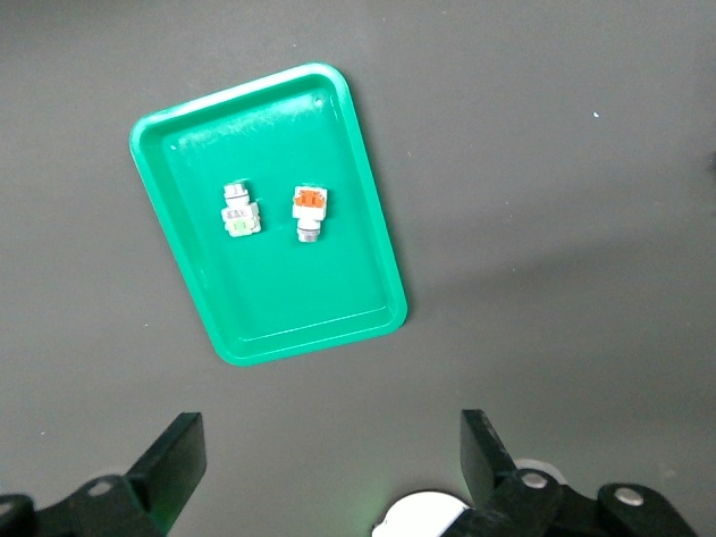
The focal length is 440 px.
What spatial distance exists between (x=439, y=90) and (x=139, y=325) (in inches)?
19.73

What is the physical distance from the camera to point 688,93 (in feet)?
1.571

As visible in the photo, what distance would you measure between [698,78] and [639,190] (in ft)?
0.413

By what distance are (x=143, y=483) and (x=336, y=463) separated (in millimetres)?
606

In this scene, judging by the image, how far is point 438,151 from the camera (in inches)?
20.33

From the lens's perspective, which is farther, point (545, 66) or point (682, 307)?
point (682, 307)

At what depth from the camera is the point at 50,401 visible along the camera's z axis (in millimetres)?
664

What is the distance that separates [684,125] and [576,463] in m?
0.478

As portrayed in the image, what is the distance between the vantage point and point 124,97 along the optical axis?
20.43 inches

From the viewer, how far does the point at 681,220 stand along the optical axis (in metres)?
0.522

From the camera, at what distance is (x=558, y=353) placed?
58.7 cm

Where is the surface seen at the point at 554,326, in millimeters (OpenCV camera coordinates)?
(259, 76, 575)

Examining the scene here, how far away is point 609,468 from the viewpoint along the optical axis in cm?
64.1

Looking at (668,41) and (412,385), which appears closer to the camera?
(668,41)

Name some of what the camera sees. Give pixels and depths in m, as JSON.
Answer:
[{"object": "green tray", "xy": [258, 304], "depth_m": 0.592}]

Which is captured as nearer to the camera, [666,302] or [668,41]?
[668,41]

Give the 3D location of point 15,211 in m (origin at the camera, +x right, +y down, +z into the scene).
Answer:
(-0.446, -0.074, 0.572)

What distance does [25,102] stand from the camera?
0.528m
